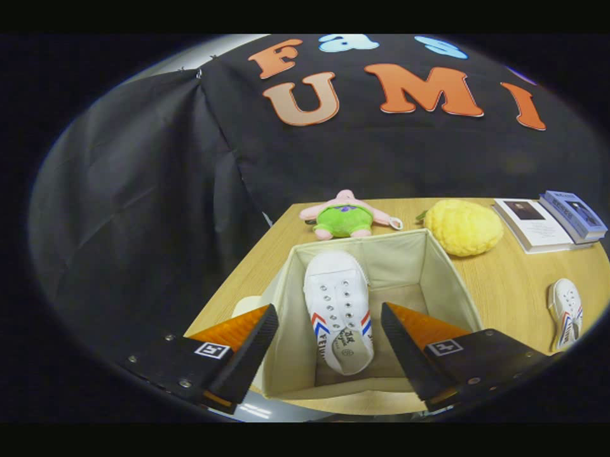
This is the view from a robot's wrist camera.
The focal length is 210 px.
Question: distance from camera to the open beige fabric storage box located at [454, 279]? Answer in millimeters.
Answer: Roughly 143 millimeters from the viewpoint.

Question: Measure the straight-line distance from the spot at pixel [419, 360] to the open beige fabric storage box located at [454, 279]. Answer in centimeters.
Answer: About 11.2 centimeters.

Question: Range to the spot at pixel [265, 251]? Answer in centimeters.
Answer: It's 48.1 centimeters away.

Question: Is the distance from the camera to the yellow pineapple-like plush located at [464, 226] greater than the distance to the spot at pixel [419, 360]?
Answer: yes

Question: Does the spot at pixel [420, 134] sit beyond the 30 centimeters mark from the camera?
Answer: yes

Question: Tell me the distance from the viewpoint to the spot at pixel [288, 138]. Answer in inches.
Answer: Maybe 22.9 inches.

